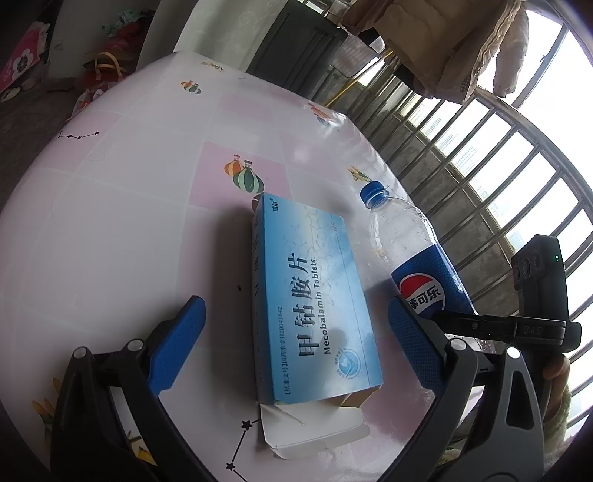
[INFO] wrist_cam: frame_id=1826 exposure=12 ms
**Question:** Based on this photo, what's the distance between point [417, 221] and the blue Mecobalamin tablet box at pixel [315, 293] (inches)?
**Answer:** About 5.4 inches.

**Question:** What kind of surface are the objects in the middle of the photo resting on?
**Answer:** A pale pink and white patterned tabletop

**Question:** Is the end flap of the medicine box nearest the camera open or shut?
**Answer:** Open

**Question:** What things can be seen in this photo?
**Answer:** A light blue medicine box, a plastic bottle with a blue cap, a patterned table, gripper jaws with blue pads, another black device held in a hand, hanging clothes and metal railings are in view.

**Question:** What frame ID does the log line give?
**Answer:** 1826

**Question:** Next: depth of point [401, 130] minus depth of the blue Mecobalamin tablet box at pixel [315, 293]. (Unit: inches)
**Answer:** About 42.5 inches.

